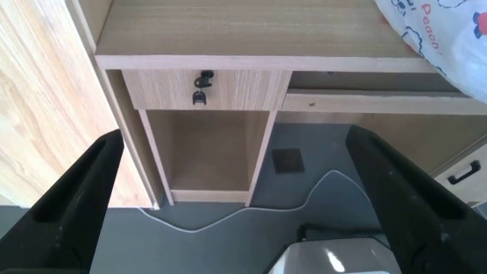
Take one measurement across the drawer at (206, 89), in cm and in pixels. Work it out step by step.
Real size ≈ 28.4 cm
Opposite edges: (128, 89), (285, 90)
Size in pixels = √((285 - 128)² + (90 - 89)²) = 157 px
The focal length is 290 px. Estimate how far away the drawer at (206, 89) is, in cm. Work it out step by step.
Depth = focal length · real size / size in pixels = 290 · 28.4 / 157 = 52.5 cm
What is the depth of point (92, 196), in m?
0.099
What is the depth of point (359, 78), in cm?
53.8
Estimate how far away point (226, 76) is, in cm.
49.1
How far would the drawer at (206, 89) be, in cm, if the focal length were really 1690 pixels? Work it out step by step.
Depth = focal length · real size / size in pixels = 1690 · 28.4 / 157 = 305.7 cm
